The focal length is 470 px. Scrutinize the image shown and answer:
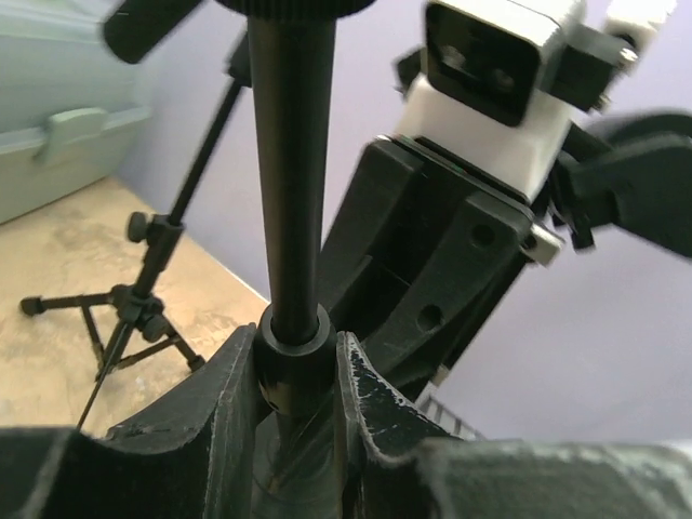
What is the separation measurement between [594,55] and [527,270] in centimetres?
46.4

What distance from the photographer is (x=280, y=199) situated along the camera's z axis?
89 millimetres

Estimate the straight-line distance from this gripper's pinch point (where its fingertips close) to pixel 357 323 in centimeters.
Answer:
4.1

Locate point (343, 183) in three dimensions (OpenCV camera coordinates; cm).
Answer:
(-0.4, -10.2, 62.6)

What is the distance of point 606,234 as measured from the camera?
0.533 m

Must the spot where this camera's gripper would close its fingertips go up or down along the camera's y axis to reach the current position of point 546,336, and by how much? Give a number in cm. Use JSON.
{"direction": "down", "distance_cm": 6.9}

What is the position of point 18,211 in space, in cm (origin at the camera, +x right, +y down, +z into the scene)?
(-34.1, -5.0, 46.6)

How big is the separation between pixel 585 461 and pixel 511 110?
14.5 cm

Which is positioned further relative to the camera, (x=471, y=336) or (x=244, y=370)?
(x=471, y=336)

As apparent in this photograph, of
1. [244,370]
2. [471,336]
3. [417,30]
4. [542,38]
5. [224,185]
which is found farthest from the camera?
[224,185]

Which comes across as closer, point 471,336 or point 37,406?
point 471,336

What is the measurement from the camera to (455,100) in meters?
0.172

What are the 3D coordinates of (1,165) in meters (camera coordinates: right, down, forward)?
(-0.299, -0.081, 0.387)

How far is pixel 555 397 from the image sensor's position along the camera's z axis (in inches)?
23.15

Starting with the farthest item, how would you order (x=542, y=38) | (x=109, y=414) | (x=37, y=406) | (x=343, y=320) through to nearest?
(x=109, y=414), (x=37, y=406), (x=343, y=320), (x=542, y=38)

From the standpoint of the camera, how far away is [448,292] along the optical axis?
0.159 meters

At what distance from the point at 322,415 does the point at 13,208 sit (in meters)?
0.457

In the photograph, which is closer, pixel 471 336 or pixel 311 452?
pixel 311 452

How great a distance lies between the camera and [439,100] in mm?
174

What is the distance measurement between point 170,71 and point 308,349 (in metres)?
0.684

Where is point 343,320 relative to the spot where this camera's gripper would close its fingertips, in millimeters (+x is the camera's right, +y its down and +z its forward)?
(14, -2, 30)

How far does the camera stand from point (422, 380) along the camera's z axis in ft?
0.637

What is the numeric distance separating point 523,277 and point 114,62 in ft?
1.765

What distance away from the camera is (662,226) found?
8.79 inches

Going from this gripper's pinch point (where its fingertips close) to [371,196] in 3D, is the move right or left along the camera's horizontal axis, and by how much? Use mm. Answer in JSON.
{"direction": "right", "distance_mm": 24}

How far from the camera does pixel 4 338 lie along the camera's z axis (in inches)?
14.14

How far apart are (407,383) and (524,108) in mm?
109
